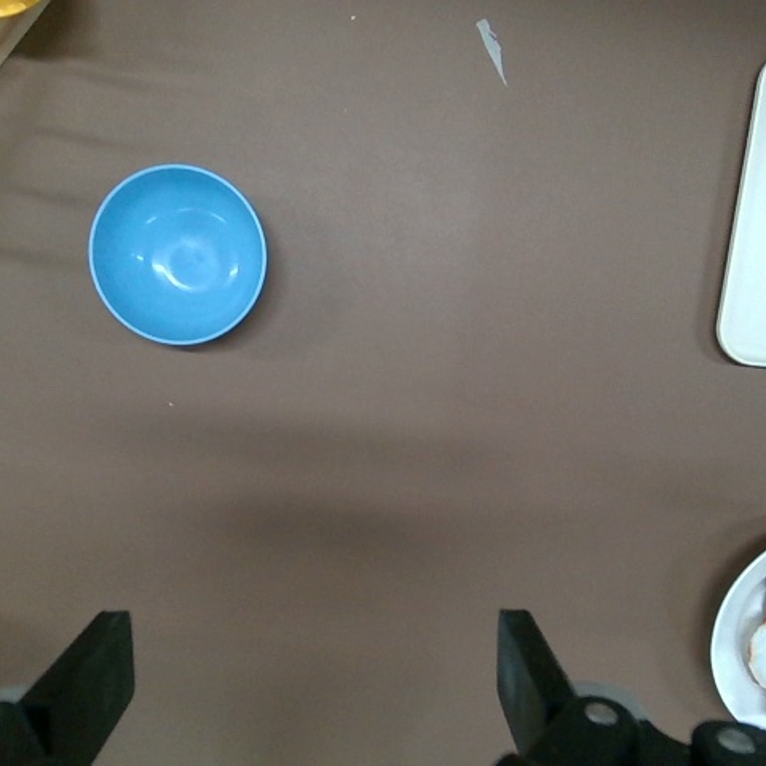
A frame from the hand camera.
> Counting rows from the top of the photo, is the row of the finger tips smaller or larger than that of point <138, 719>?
smaller
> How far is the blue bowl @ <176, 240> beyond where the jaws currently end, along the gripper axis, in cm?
35.1
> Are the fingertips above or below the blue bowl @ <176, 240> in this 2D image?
below
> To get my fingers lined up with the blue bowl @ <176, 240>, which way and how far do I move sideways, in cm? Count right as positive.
-13.6
